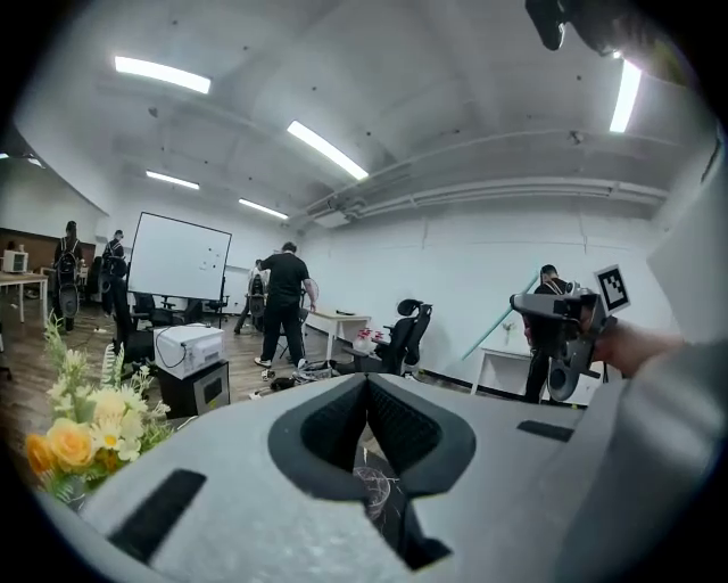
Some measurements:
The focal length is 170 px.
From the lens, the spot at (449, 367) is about 2367 millimeters away.
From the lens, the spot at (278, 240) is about 5183 millimeters away.
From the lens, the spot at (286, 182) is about 3442 millimeters away.
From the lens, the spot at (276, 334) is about 2147 millimeters away.
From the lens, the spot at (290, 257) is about 2172 millimeters away.
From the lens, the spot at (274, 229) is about 5049 millimeters away.
